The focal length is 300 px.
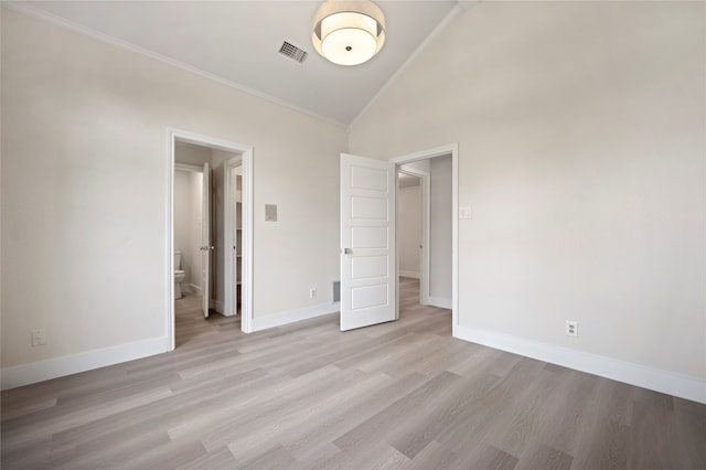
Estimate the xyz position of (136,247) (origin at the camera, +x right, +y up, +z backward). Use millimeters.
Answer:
(-1996, -117, -2756)

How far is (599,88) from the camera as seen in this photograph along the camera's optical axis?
246 centimetres

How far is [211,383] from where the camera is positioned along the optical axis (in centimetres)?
232

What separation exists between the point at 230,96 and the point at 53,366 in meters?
2.98

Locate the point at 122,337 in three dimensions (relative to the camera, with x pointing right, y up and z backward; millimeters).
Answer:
(-2074, -920, -2699)

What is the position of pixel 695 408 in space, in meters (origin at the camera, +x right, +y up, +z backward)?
(2.28, -1.16, -2.00)

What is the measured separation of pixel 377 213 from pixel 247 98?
2.08 meters

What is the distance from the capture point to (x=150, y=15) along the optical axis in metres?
2.54

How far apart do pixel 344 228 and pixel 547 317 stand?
2211 millimetres

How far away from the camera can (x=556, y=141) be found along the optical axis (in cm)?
269

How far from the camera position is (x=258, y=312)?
11.8ft

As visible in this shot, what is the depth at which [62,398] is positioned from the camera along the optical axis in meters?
2.10

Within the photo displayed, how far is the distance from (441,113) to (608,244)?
2.10m

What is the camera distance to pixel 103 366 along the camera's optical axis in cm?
258

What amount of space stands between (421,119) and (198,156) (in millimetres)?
3375

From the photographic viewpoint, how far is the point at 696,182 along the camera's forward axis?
209 cm

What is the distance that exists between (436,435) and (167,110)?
3.52 metres

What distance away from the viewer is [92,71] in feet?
8.36

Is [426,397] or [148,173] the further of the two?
[148,173]

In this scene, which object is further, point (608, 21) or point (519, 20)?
point (519, 20)
